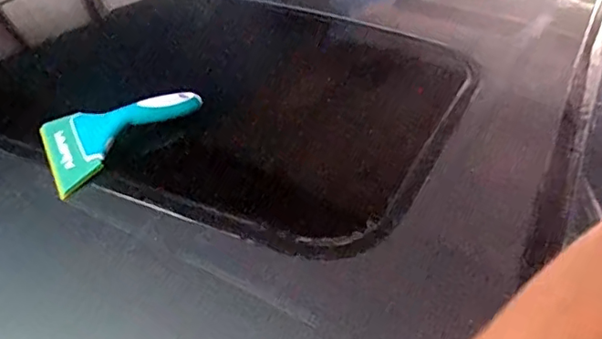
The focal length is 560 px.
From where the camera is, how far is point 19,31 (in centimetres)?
206.0

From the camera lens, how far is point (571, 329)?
27.2cm

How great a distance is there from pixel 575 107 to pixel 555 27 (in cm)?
65.2

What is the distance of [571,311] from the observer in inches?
10.95

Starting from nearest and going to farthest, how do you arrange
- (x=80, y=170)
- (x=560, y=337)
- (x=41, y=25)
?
(x=560, y=337), (x=80, y=170), (x=41, y=25)

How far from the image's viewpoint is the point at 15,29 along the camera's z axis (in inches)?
80.43

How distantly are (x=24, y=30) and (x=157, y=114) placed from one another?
1.756 metres

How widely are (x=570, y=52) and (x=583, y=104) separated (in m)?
0.699

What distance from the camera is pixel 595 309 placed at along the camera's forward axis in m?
0.280

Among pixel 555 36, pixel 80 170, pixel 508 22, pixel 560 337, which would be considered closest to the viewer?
pixel 560 337

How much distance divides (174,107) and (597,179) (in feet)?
1.523

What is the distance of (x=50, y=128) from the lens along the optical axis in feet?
2.025

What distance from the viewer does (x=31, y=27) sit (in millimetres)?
2064

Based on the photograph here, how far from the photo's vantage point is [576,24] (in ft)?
3.872

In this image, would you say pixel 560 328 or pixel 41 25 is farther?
pixel 41 25

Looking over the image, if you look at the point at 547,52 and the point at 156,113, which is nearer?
the point at 156,113

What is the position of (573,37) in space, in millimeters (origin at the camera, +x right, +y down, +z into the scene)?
(593, -287, 1212)

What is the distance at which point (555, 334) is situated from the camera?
0.270 metres

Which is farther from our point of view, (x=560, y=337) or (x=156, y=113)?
(x=156, y=113)

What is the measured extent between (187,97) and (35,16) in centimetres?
173.6

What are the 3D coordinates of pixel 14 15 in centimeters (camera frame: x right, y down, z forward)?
(-105.8, -56.7, 205.4)

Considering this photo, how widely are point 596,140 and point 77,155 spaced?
55.9 centimetres

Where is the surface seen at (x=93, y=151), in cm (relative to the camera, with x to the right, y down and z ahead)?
(-21.6, -1.8, 57.9)
